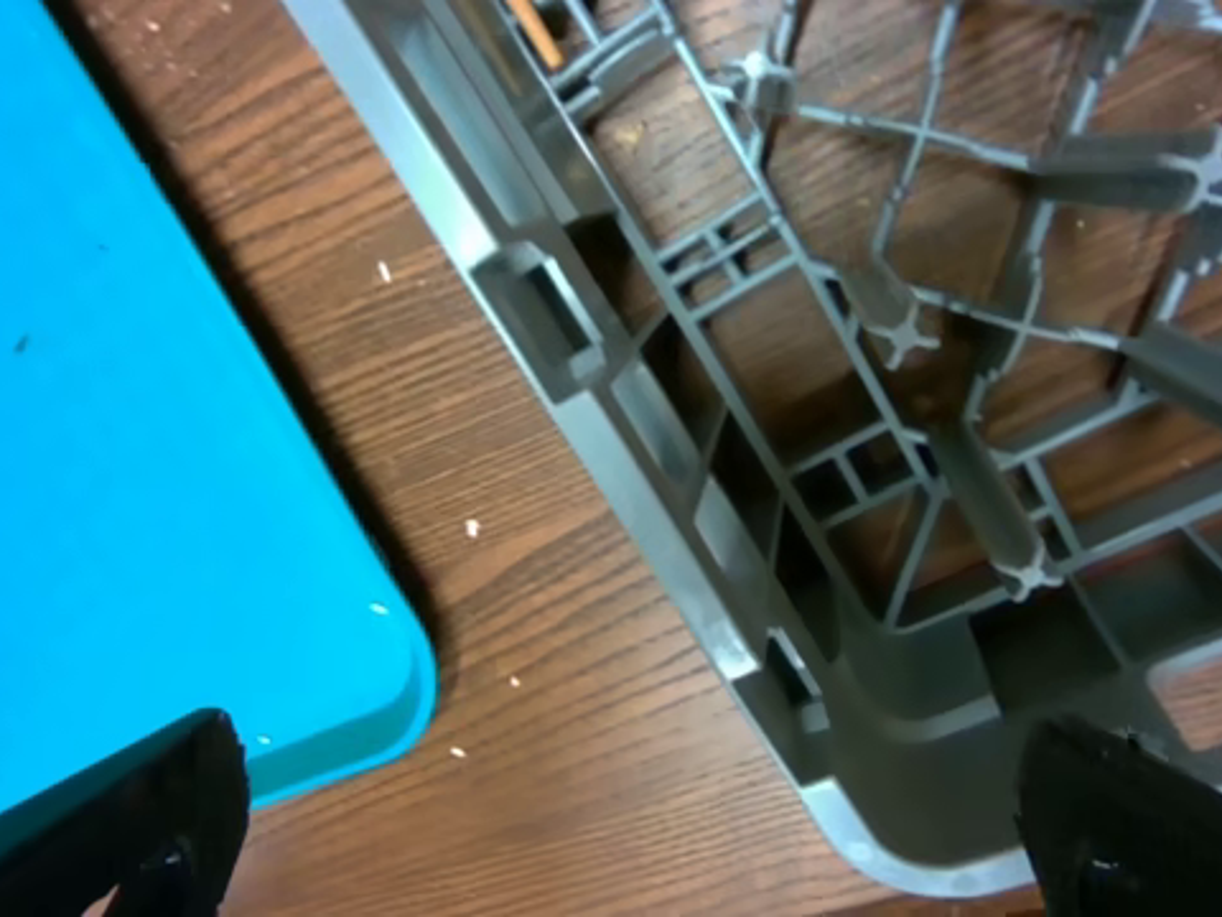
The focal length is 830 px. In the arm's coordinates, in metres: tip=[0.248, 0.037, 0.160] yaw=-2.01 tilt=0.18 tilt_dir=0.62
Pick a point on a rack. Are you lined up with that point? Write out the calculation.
Rack: at (665, 434)
Spot straight below the gripper: (688, 517)
Gap right in the picture ≈ -0.008 m
Gap up in the picture ≈ 0.010 m
Picture right, in the arm's axes = (cos(yaw), sin(yaw)) = (cos(-2.01), sin(-2.01)) = (-0.425, -0.905)
Picture up, in the arm's axes = (-sin(yaw), cos(yaw)) = (0.905, -0.425)
Move = gap right × picture right + gap up × picture up = -0.008 × (-0.425, -0.905) + 0.010 × (0.905, -0.425) = (0.012, 0.003) m
Target = tip + move = (0.248, 0.037) + (0.012, 0.003) = (0.260, 0.040) m
Length of the move = √(0.012² + 0.003²) = 0.012 m
Lined up (within 0.02 m)? 0.012 < 0.02, so yes
